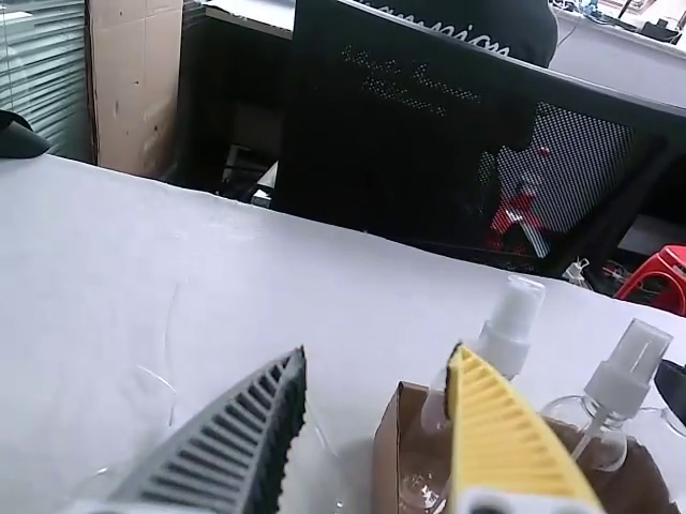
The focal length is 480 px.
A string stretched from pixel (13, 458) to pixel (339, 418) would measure 22 cm.
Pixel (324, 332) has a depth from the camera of 46 cm.
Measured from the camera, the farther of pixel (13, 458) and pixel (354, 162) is pixel (354, 162).
